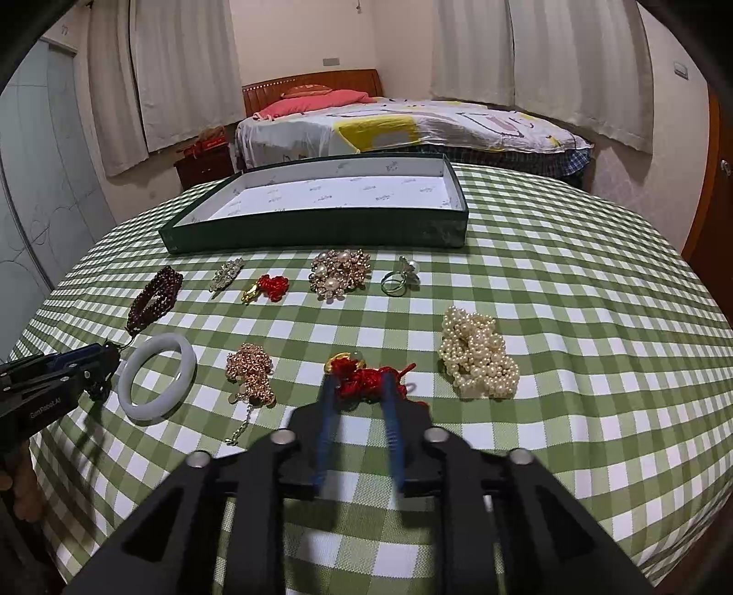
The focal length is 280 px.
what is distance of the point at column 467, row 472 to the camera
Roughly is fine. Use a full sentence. The distance between the camera and the point at column 467, row 472 comes out to 0.06m.
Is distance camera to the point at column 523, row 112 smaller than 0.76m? No
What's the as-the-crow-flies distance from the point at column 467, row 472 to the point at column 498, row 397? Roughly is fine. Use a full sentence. The estimated distance from the point at column 498, row 397 to the point at column 467, row 472 is 0.08m.
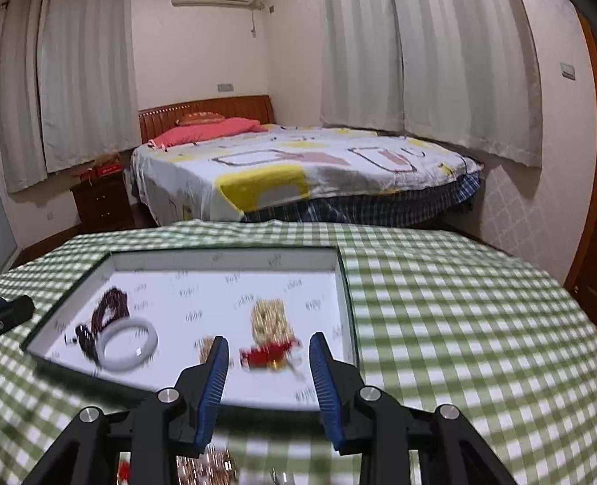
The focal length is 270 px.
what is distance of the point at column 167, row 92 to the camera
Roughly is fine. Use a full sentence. The distance between the camera and the point at column 167, row 92 comes out to 2.11m.
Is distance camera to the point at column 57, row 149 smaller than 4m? Yes
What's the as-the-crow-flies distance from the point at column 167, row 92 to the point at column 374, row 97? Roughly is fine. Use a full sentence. The estimated distance from the point at column 374, row 97 to the point at column 167, row 92 is 1.85m.
